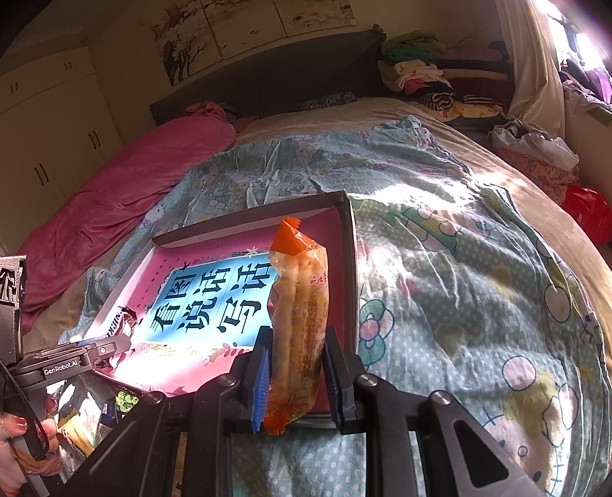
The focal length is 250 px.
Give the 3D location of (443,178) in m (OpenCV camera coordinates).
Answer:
(0.206, -0.109, 0.319)

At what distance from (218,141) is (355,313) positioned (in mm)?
1022

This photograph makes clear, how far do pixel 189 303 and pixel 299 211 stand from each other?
16.1 cm

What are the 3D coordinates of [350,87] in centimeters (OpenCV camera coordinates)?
(33.5, -121.3, 153.1)

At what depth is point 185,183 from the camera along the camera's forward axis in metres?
0.600

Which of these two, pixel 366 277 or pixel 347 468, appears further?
pixel 366 277

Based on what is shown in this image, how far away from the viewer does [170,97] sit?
5.778ft

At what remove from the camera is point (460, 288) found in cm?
15.7

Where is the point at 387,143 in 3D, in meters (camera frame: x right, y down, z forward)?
(0.174, -0.227, 0.474)

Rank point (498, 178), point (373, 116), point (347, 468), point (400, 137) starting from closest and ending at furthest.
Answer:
point (347, 468) → point (498, 178) → point (400, 137) → point (373, 116)

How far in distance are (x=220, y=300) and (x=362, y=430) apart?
0.626ft

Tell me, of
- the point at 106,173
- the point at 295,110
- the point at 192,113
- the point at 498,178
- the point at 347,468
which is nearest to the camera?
the point at 347,468

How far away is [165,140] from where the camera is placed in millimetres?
723

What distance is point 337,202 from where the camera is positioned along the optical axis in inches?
10.56

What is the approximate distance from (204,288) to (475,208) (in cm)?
31.8

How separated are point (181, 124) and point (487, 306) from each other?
3.411 ft

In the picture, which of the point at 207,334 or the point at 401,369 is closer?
the point at 401,369

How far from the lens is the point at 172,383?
0.157m

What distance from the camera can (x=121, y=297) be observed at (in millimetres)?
260

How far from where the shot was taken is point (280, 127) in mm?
1024

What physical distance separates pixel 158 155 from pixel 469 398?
37.15 inches

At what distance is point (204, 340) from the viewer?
0.611 ft

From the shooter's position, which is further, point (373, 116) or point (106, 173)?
point (373, 116)
